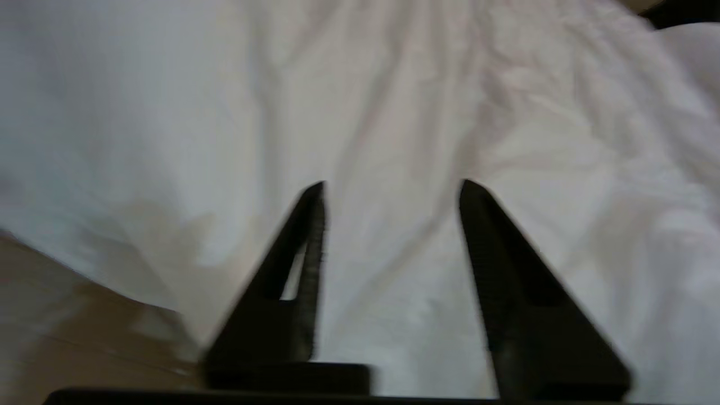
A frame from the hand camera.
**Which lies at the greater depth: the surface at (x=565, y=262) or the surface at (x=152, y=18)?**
the surface at (x=565, y=262)

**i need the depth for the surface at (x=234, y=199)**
31.7cm

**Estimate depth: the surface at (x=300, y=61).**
38.1cm

